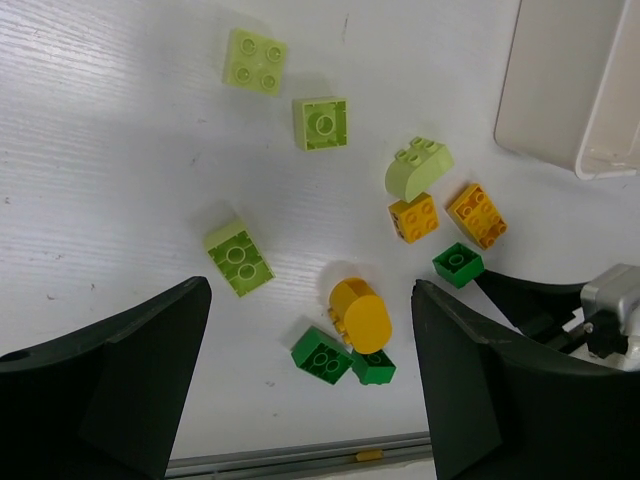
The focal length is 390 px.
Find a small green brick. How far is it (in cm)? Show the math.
Pixel: (458, 265)
Edge pixels: (442, 276), (476, 253)
Size in the image = √((476 - 442)² + (276 - 253)²) = 41 px
Actual size ≈ 3.6 cm
Depth = focal length · actual size / size in the image = 390 · 3.6 / 41 = 34.2 cm
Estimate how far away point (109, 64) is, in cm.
22.1
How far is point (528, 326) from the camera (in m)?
0.344
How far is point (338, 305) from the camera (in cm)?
33.1
